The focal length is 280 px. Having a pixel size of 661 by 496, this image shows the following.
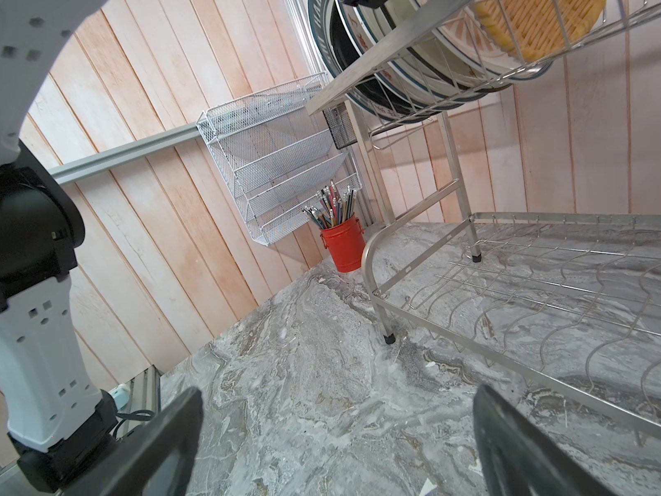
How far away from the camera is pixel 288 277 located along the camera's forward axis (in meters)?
0.84

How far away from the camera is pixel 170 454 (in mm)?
68

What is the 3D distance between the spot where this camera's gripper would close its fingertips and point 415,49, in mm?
236

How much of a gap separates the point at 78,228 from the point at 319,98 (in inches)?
9.96

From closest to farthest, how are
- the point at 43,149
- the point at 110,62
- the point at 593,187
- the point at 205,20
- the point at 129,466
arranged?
the point at 129,466 < the point at 593,187 < the point at 43,149 < the point at 110,62 < the point at 205,20

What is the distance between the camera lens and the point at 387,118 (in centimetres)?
30.8

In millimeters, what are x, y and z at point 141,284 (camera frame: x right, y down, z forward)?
(-442, 80, 660)

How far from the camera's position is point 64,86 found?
566mm

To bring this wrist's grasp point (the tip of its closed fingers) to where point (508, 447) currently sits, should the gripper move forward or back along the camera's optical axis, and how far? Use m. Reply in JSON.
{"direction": "back", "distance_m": 0.019}

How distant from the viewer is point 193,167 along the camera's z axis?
2.271ft

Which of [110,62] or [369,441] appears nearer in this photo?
[369,441]

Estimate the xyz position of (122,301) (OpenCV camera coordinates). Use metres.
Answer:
(-0.474, 0.114, 0.645)

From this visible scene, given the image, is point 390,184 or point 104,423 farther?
point 390,184

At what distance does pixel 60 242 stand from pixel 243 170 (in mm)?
418

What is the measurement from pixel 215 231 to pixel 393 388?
574mm

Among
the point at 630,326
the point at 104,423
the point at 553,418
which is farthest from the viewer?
the point at 104,423

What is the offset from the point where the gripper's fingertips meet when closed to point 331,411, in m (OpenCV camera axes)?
(0.000, 0.148, 0.267)

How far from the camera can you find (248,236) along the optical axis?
0.77 metres

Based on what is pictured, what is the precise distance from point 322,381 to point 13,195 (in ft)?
1.23

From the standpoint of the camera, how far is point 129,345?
65.9 centimetres

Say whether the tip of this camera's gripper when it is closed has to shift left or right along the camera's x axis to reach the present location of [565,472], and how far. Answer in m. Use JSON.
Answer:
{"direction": "right", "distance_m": 0.051}

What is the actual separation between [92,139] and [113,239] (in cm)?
20.3

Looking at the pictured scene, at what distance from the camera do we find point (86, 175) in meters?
0.57

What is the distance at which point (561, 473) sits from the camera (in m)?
0.06

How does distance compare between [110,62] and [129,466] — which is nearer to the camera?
[129,466]

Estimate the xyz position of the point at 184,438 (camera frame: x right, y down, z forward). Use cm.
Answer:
(-3.8, 4.6, 7.3)

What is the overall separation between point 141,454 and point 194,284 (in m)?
0.72
